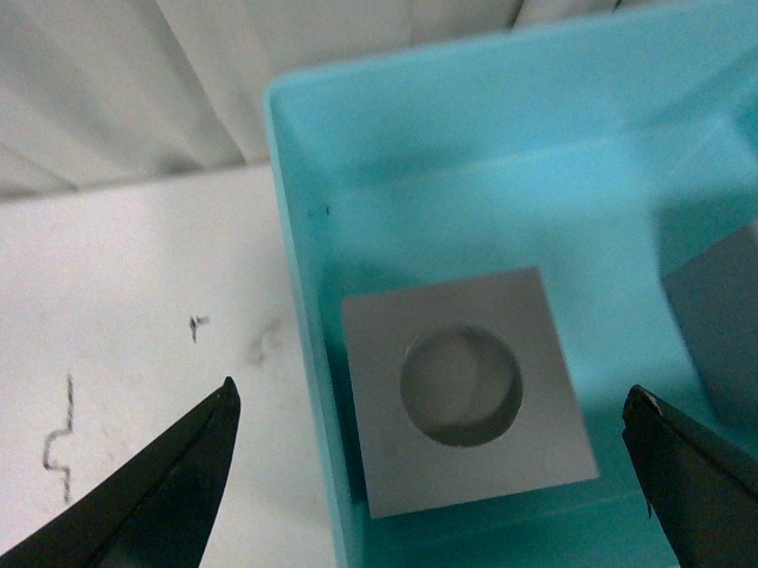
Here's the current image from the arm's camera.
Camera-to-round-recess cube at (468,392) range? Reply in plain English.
The round-recess cube at (468,392) has a depth from the camera of 8.0 inches.
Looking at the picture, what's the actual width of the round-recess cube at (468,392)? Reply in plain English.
The round-recess cube at (468,392) is roughly 3.4 inches across.
